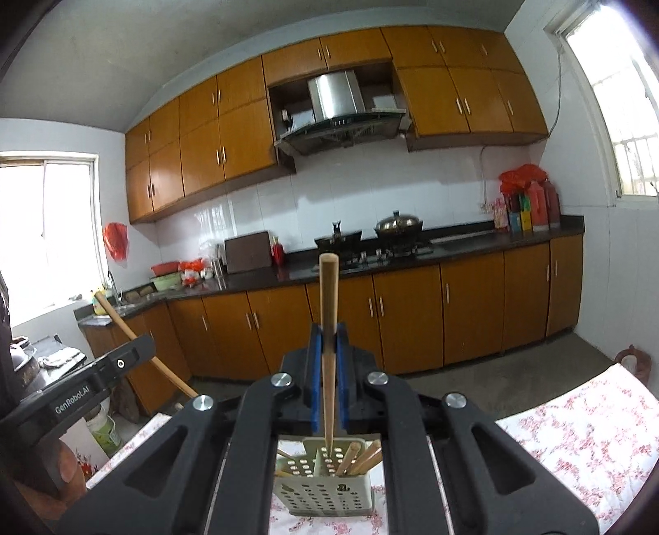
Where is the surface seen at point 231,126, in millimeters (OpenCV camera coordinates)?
(-692, -1010, 1505)

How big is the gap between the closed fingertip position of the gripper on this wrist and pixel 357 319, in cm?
131.7

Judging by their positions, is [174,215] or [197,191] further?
[174,215]

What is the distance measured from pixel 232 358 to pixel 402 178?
5.904ft

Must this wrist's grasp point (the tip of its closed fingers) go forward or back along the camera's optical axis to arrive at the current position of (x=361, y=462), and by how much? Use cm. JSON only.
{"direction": "forward", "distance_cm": 6.3}

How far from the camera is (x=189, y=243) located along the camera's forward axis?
216.9 centimetres

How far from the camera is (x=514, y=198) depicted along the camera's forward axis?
1.486 m

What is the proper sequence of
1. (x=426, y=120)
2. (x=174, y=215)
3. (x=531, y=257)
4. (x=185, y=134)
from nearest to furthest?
(x=531, y=257) → (x=426, y=120) → (x=185, y=134) → (x=174, y=215)

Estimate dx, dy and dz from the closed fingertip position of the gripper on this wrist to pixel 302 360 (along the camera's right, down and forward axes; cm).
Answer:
(-1.1, -0.1, -3.5)

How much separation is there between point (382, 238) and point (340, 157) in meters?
0.738

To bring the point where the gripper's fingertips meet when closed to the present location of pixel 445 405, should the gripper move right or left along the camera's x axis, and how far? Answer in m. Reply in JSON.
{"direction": "right", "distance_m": 0.035}

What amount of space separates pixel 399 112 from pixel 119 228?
7.728 ft

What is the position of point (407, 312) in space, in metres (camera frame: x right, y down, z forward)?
(0.444, 0.248, 1.356)

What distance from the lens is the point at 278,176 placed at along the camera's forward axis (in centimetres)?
182.4

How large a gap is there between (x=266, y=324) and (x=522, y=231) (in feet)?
6.147

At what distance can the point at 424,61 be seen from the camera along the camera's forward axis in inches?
47.26

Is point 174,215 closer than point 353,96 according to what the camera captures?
No

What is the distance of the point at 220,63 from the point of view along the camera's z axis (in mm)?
1467

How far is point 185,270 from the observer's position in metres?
2.015

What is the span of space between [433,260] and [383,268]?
10.89 inches

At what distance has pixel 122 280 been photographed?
1698mm

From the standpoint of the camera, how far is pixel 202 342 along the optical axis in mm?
1645

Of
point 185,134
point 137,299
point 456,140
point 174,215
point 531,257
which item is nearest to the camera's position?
point 531,257

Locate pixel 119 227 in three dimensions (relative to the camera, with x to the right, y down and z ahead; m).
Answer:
(-1.836, -0.364, 1.642)

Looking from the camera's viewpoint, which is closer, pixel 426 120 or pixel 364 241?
pixel 426 120

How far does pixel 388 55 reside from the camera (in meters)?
1.230

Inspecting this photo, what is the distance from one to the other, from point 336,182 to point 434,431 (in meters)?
1.906
